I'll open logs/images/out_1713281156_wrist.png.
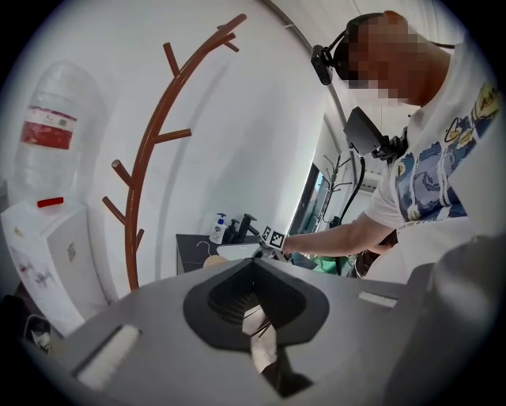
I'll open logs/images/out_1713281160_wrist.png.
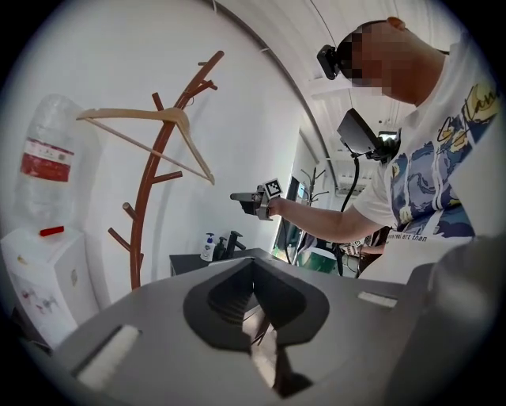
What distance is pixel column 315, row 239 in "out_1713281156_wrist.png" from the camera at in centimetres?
41.2

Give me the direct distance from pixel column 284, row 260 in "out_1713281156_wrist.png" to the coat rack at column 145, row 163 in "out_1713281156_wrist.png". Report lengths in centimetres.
54.3

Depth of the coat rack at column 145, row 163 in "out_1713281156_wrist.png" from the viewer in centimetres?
21.0

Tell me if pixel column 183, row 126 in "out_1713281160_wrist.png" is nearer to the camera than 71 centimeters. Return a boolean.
true

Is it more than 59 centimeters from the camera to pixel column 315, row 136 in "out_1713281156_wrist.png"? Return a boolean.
true

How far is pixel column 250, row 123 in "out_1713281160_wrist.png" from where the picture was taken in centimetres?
83.0

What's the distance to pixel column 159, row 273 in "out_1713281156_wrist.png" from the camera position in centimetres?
53.7

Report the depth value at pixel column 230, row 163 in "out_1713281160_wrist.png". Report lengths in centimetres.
77.6

